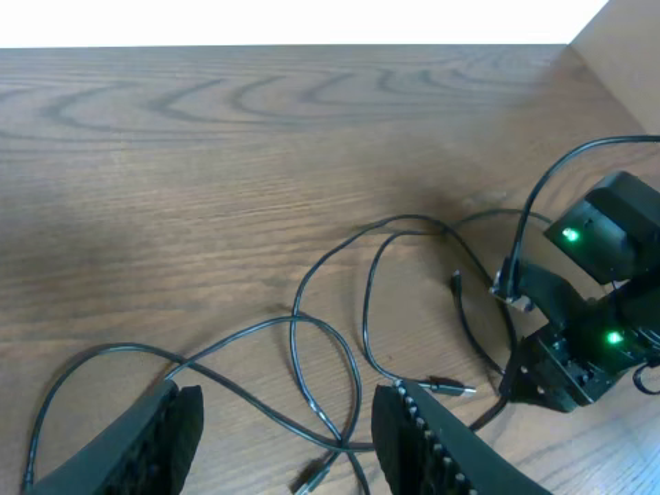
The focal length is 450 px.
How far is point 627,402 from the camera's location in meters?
0.541

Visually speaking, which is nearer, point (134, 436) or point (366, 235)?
point (134, 436)

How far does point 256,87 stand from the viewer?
568 millimetres

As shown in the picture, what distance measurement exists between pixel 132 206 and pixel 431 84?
51.0 cm

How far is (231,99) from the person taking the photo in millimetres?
542

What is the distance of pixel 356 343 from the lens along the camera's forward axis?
44.3 cm

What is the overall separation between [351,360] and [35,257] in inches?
11.75

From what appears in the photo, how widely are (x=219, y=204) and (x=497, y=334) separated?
0.338 meters

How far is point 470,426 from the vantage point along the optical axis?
446 mm

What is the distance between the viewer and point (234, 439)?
0.356m

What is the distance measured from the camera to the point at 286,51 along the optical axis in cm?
62.7

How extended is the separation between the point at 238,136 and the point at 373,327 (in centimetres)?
26.5

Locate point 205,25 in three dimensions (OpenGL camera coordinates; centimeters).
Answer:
(-15.7, 28.0, -54.9)

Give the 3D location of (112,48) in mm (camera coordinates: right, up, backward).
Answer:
(-260, 237, -509)

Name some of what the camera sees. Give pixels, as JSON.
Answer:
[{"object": "cables", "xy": [321, 371]}]

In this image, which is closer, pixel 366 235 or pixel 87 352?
pixel 87 352

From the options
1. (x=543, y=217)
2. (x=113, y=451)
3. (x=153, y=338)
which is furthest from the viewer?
(x=543, y=217)

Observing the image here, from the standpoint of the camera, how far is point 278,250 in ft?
1.510
